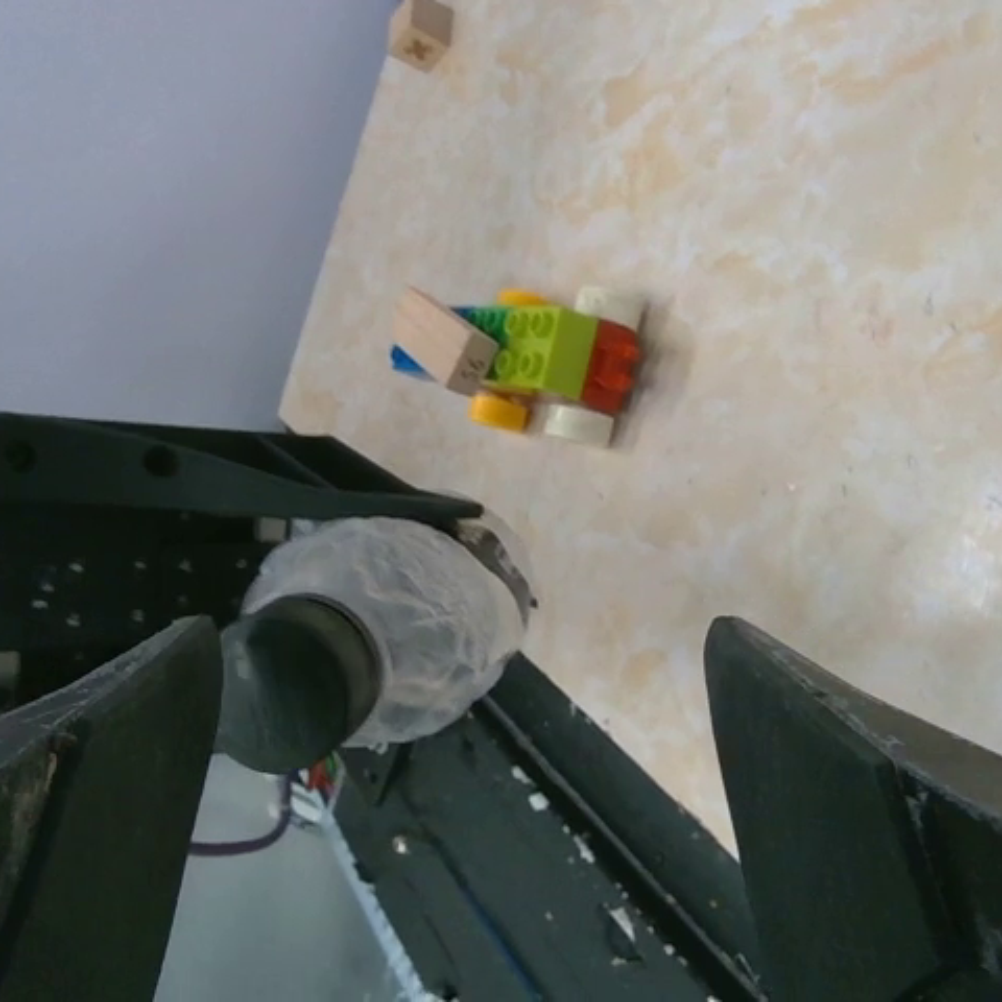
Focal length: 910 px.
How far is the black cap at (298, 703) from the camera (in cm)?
16.0
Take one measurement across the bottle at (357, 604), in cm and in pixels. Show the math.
True size ≈ 5.0 cm
Endpoints: (337, 522), (392, 741)
Size in pixels = √((392 − 337)² + (741 − 522)²) = 226 px
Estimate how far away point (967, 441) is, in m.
0.245
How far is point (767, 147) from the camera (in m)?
0.328
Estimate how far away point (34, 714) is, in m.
0.099
